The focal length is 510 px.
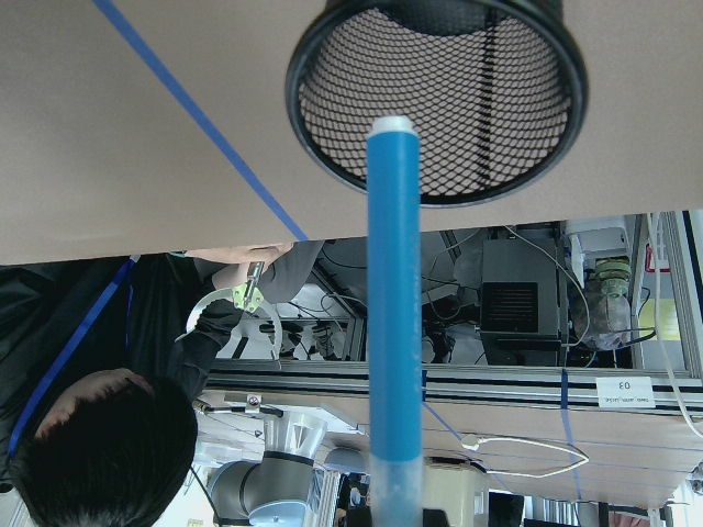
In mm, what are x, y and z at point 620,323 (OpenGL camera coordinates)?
(927, -213, -1750)

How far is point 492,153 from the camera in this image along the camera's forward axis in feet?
0.612

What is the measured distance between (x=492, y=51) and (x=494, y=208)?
14.6cm

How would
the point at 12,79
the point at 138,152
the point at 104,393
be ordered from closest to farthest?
1. the point at 12,79
2. the point at 138,152
3. the point at 104,393

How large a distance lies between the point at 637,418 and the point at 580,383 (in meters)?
0.103

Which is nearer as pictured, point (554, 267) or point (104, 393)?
point (104, 393)

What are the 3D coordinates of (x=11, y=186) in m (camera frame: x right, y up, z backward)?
(-0.286, 0.064, -0.425)

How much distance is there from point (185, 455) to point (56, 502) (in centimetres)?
18.0

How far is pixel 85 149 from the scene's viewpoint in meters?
0.363

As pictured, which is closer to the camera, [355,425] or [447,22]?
[447,22]

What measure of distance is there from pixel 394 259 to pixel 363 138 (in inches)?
3.34

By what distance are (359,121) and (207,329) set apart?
0.936 metres

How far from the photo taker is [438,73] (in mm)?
215

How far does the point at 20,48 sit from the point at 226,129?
121 millimetres

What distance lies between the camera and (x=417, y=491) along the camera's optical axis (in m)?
0.129

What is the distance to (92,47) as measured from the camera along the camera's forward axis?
0.914ft

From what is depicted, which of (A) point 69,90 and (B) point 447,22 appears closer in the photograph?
(B) point 447,22

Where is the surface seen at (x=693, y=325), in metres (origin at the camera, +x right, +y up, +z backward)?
(0.570, -0.107, -0.842)

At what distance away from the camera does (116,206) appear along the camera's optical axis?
427 millimetres

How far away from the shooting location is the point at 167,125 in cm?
32.6

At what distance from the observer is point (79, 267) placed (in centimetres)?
85.9

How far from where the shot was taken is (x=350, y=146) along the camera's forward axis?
0.189m

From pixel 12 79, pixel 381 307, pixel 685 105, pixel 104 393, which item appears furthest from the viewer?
pixel 104 393
